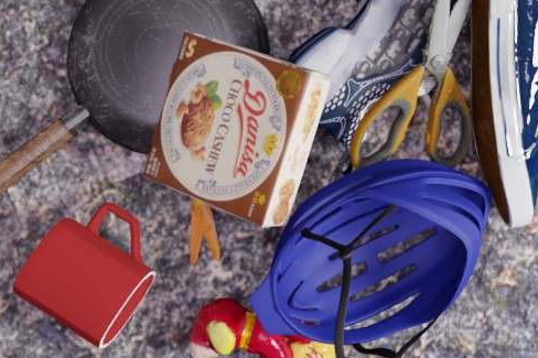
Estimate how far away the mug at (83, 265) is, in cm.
95.4
